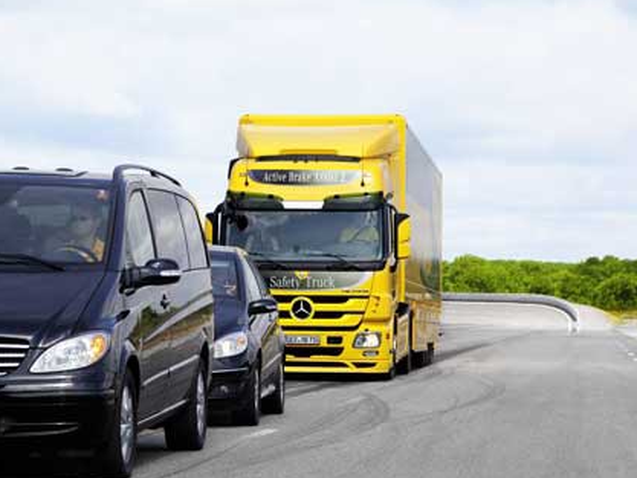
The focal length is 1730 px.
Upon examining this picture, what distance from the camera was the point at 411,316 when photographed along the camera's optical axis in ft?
88.4

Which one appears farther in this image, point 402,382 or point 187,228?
point 402,382

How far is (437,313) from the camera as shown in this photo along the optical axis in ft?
109

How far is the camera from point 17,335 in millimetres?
9913

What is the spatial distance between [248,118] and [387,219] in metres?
2.76

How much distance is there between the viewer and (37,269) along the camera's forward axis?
10635 mm

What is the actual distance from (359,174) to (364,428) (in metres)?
8.76

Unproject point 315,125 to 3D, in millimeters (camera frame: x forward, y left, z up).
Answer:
(24490, 43, 1596)

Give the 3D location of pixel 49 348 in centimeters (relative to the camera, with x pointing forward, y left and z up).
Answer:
(992, 154, -63)

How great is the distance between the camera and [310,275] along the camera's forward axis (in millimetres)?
23347

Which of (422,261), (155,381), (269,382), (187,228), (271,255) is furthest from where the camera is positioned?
(422,261)

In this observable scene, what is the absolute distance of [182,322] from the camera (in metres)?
12.3

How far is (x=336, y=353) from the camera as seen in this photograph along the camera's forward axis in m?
23.5

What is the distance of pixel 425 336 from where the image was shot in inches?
1153

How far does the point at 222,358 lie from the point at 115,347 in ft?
15.8

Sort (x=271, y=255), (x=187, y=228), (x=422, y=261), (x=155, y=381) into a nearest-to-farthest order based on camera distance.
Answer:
(x=155, y=381), (x=187, y=228), (x=271, y=255), (x=422, y=261)

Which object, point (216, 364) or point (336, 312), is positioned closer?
point (216, 364)

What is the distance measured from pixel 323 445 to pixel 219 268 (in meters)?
3.71

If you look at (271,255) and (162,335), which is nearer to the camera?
(162,335)

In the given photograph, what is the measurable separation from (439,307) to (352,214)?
34.5 feet

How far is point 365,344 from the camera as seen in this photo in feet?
76.7

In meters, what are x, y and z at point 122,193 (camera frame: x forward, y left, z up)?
(11.39, 1.29, 0.30)

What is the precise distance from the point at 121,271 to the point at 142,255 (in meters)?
0.82
